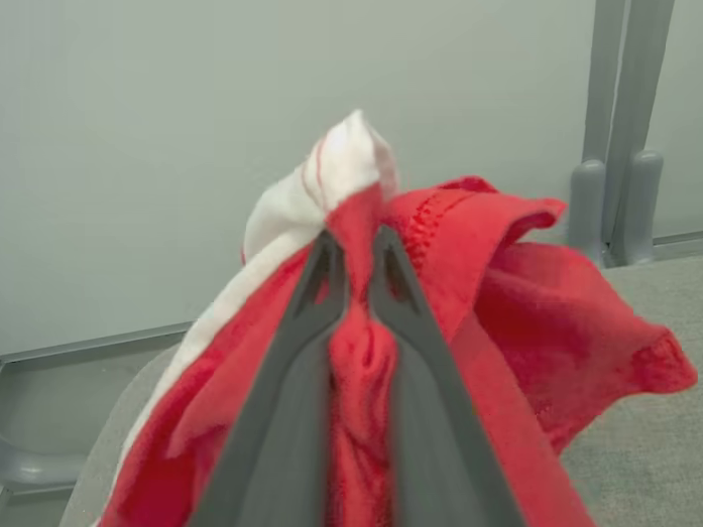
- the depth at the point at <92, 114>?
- 557 millimeters.
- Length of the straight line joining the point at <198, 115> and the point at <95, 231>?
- 262 millimeters or so.
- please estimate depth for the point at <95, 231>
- It's about 689 millimeters away.
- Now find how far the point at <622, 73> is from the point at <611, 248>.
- I get 272 millimeters.
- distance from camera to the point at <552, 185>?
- Around 617 millimeters.
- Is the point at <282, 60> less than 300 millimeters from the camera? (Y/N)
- N
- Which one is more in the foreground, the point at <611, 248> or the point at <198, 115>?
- I'd say the point at <198, 115>.
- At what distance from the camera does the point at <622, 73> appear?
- Estimated at 509 millimeters.
